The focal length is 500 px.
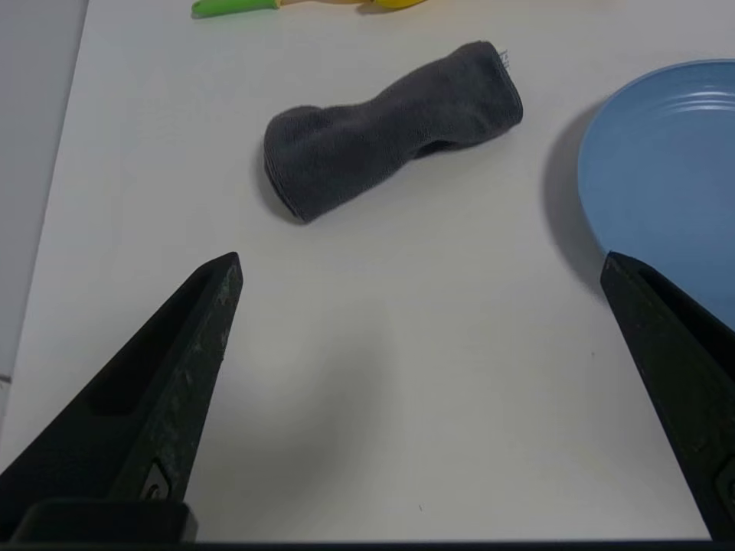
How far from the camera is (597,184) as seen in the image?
302 millimetres

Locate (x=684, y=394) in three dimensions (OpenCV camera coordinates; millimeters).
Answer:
(58, 22, 88)

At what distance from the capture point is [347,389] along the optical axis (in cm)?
27.8

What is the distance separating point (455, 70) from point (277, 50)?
0.562 feet

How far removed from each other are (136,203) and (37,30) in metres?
0.176

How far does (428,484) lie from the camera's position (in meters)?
0.250

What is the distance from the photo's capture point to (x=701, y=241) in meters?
0.283

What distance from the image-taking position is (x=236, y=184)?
35.2cm

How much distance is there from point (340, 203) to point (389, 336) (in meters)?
0.095

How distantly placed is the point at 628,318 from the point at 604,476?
17.1 cm

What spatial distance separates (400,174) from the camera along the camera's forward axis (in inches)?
13.26

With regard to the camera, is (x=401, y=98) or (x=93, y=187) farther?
(x=93, y=187)

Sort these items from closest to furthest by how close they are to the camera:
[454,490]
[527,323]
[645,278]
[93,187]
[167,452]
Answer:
[167,452]
[645,278]
[454,490]
[527,323]
[93,187]

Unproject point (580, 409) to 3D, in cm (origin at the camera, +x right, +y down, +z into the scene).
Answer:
(11.3, 7.1, 25.6)

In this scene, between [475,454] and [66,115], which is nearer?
[475,454]

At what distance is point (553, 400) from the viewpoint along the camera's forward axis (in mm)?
259

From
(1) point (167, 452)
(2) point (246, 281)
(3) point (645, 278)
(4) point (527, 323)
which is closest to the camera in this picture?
(1) point (167, 452)

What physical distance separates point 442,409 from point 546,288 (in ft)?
0.308

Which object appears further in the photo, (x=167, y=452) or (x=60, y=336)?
(x=60, y=336)

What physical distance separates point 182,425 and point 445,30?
1.289 ft

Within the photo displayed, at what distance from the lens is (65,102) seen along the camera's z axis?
0.412m

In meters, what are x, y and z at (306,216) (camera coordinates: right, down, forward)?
(-0.039, -0.037, 0.319)

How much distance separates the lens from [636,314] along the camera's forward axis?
10.4 centimetres
